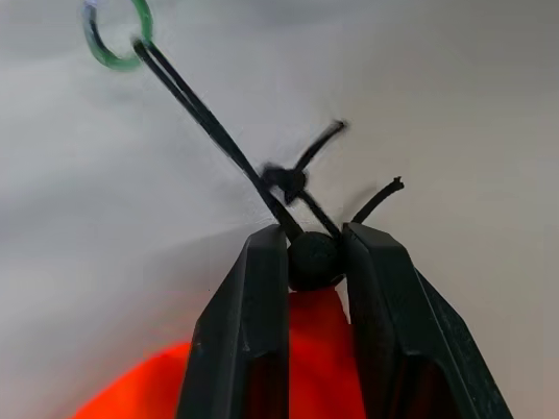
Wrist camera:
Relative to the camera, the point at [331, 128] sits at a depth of 11 cm.
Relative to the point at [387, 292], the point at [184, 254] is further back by 4 cm.
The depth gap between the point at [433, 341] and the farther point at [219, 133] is 4 cm.
